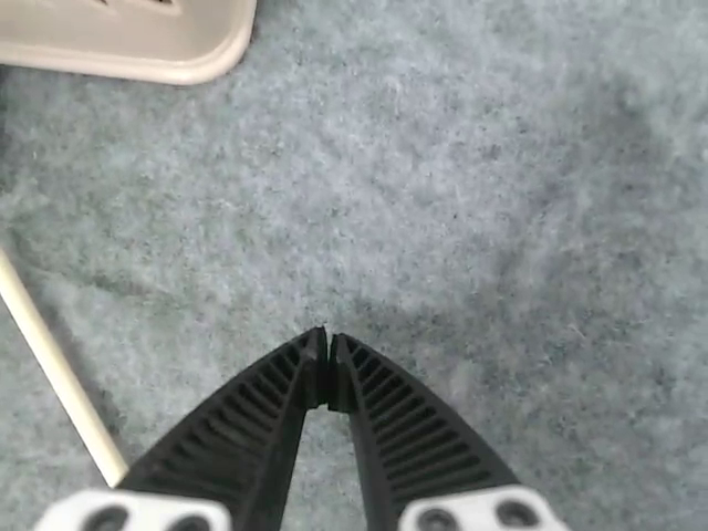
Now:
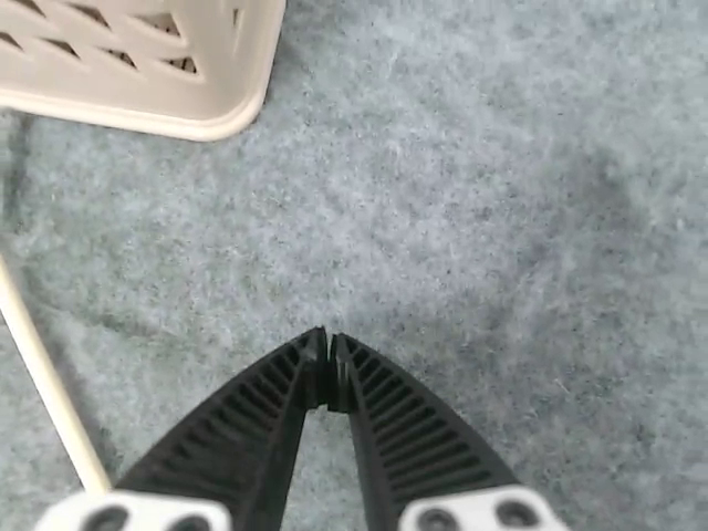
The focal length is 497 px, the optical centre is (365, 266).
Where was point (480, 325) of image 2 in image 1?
[490, 272]
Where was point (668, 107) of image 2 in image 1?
[693, 25]
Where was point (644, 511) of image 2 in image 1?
[664, 456]
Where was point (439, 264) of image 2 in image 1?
[445, 209]
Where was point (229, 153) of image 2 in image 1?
[216, 98]
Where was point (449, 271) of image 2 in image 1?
[456, 215]
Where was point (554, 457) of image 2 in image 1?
[570, 404]
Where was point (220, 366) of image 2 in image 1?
[219, 324]
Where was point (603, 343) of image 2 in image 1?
[621, 285]
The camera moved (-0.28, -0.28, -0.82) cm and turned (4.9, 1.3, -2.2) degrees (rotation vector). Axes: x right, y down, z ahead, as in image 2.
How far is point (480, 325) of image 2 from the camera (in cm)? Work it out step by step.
Match in image 1: (490, 272)
Lens distortion: small
With the camera's turn undone = (490, 272) rotated by (-4.9, -1.3, 2.2) degrees = (478, 319)
Parallax in y = 319 − 325 = -6 px, too small to triangulate
Depth by eye ≈ 15.1 cm
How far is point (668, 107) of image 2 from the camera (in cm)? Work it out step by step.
Match in image 1: (693, 25)
Lens distortion: small
With the camera's turn undone = (693, 25) rotated by (-4.9, -1.3, 2.2) degrees = (674, 90)
Parallax in y = 90 − 107 = -17 px
Pixels from centre = 90 − 266 = -176 px
Depth = (focal length × move down − pixels from centre × move ahead) ÷ parallax = (497 × (-0.28) − (-176) × (-0.82)) ÷ (-17) = (-139.16 − 144.32) ÷ (-17) = -283.48 ÷ (-17) = 16.7 cm
